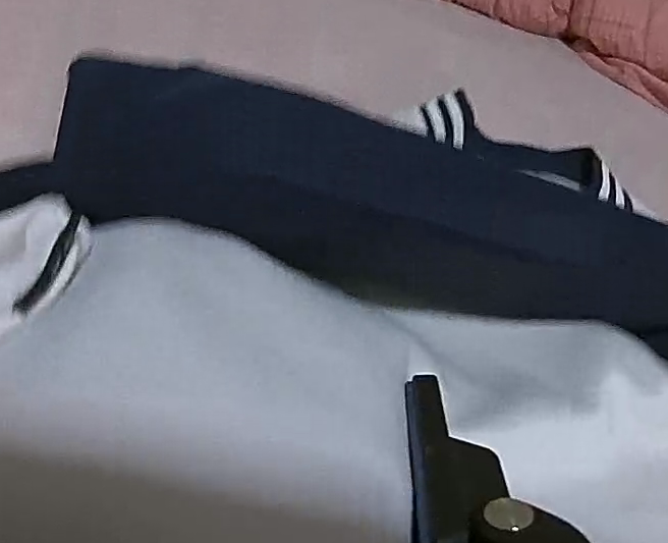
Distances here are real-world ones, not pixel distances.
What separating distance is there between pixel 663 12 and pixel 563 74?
34.9 centimetres

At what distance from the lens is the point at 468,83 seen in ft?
2.01

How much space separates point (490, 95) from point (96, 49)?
1.275 ft

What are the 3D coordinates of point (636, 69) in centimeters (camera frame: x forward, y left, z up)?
(93.8, -51.7, 34.1)

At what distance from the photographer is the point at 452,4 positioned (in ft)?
3.29

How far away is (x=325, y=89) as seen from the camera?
46.2 centimetres

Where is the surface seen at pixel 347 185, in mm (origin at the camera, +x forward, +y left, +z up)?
(260, -6, 36)

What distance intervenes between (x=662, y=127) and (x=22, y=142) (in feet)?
2.65

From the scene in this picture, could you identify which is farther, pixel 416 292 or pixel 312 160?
pixel 312 160

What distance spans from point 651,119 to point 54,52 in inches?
30.54

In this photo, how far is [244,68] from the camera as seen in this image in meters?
0.45

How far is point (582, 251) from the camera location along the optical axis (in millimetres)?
279

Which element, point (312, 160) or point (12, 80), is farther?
point (12, 80)

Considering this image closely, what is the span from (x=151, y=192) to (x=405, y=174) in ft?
0.38

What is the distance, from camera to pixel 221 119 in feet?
0.88

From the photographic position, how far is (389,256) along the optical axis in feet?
0.78

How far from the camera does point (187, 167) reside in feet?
0.78

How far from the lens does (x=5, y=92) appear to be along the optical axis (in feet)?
0.99

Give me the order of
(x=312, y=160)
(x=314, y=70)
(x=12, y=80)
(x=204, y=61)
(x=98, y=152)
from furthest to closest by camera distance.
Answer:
(x=314, y=70) > (x=204, y=61) > (x=12, y=80) > (x=312, y=160) > (x=98, y=152)

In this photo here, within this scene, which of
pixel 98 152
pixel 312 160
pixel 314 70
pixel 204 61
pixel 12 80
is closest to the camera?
pixel 98 152

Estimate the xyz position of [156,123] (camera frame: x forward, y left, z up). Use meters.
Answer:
(0.254, 0.076, 0.062)

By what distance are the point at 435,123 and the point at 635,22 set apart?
0.80 meters
